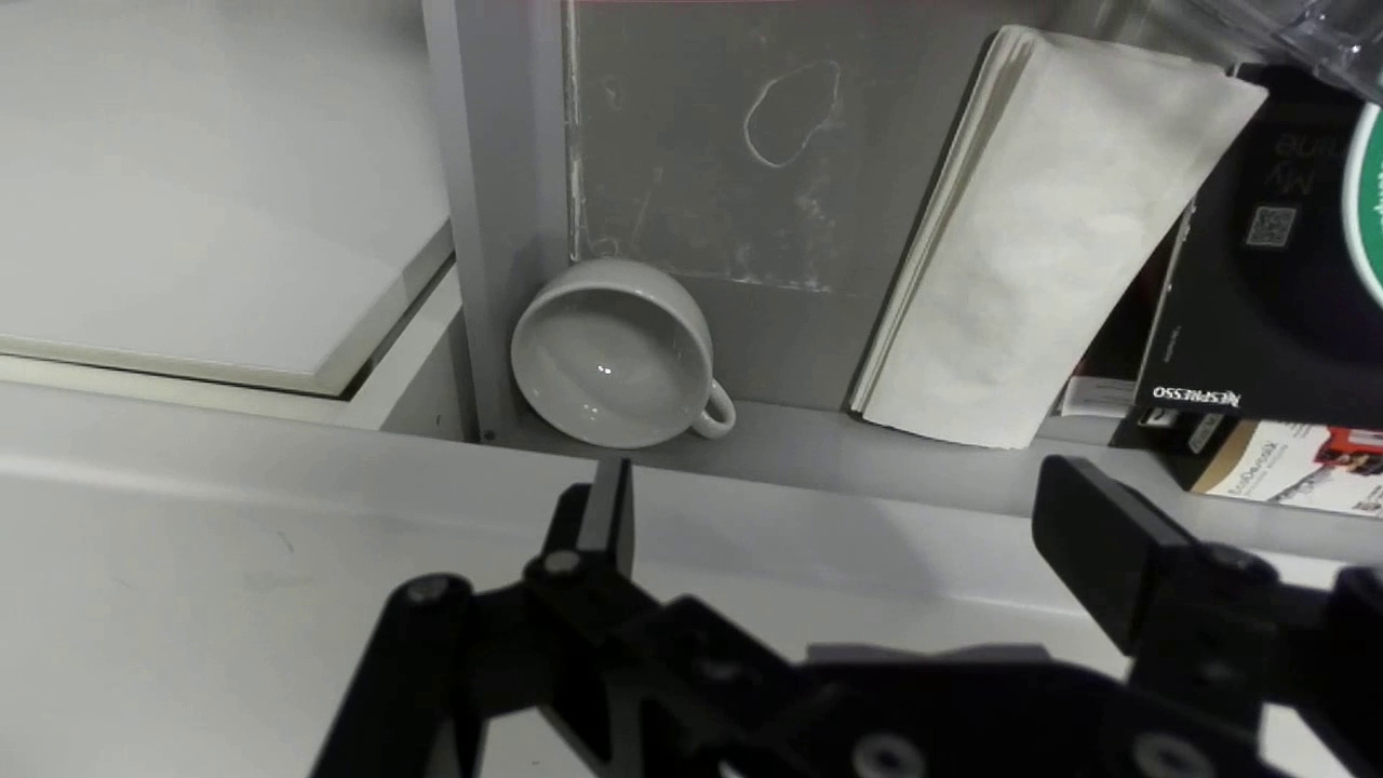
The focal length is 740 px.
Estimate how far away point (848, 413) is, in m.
0.416
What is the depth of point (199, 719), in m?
0.308
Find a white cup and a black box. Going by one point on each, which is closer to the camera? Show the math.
White cup: at (612, 351), depth ~ 38.6 cm
Black box: at (1264, 260), depth ~ 31.6 cm
Depths: 31.6 < 38.6
Closer: black box
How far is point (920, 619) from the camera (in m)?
0.215
